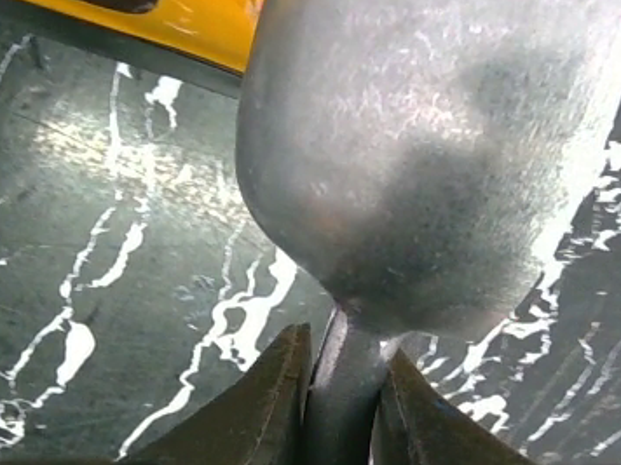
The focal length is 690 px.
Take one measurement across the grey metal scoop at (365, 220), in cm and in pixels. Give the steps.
Actual span ≈ 4.6 cm
Edge pixels: (240, 183), (539, 271)
Span in pixels = sqrt((539 - 240)^2 + (271 - 183)^2) = 312 px
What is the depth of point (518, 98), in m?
0.088
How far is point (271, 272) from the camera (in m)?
0.238
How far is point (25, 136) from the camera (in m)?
0.189
